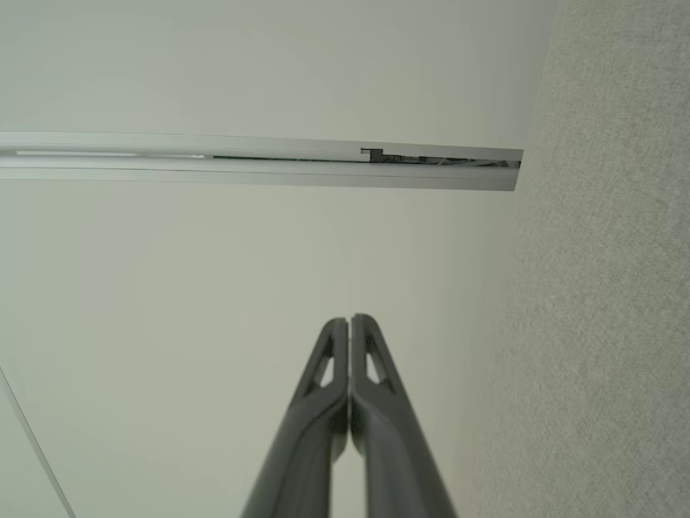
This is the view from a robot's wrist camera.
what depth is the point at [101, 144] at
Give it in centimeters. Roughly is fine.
65 cm.

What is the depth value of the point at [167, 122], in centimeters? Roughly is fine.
65 cm.

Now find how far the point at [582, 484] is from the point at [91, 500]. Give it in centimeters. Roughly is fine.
108 cm.

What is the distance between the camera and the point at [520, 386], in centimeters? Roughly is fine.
33 cm.

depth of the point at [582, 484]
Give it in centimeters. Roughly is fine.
23 cm.

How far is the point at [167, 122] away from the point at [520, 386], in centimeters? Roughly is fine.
59 cm.

